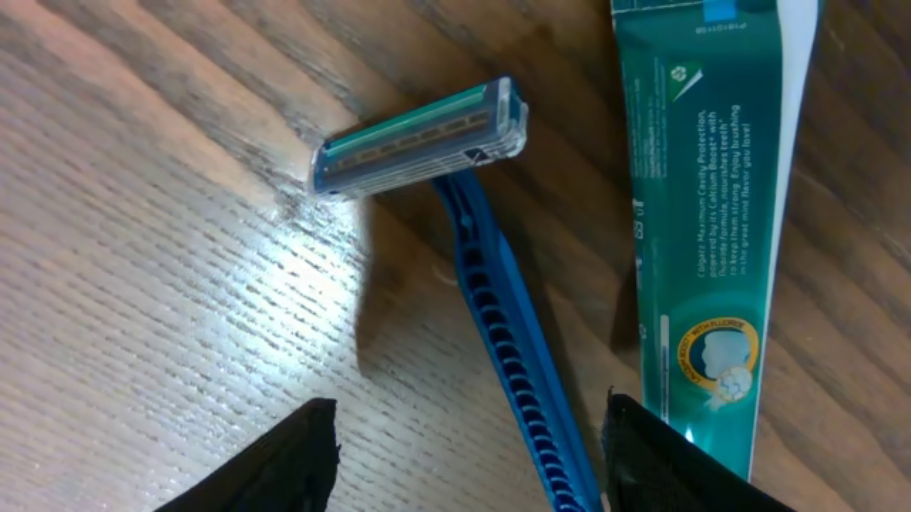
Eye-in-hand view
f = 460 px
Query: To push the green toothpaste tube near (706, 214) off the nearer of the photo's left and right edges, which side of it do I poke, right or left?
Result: Left
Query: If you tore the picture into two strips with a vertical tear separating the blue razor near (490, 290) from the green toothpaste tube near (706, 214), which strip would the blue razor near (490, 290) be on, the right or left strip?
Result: Left
